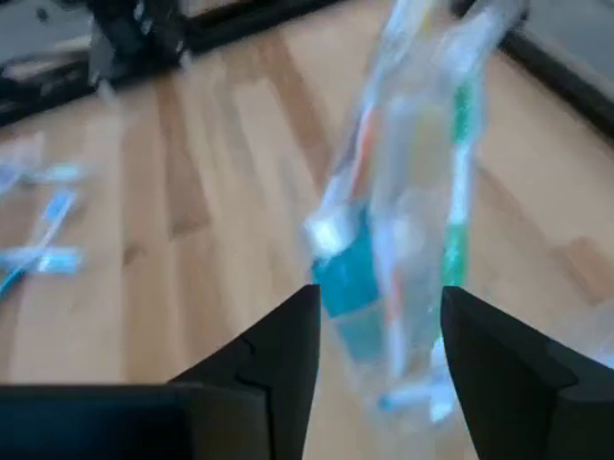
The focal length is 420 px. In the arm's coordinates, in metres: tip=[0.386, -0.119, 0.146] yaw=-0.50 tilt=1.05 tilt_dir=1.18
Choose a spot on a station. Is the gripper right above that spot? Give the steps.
Station: at (399, 256)
Spot straight below the gripper: (412, 438)
Error right in the picture ≈ 0.005 m (as if seen from straight overhead; perspective puts the point's pixel left of the landing spot)
Error up in the picture ≈ 0.056 m
Picture right, in the arm's axes = (cos(yaw), sin(yaw)) = (cos(-0.50), sin(-0.50)) = (0.878, -0.479)
Picture up, in the arm's axes = (-sin(yaw), cos(yaw)) = (0.479, 0.878)
Move = error right × picture right + error up × picture up = 0.005 × (0.878, -0.479) + 0.056 × (0.479, 0.878) = (0.031, 0.047) m
New position = tip + move = (0.386, -0.119) + (0.031, 0.047) = (0.417, -0.072) m
Length of the move = √(0.031² + 0.047²) = 0.056 m
Lined up (within 0.02 m)? 0.056 ≥ 0.02, so no
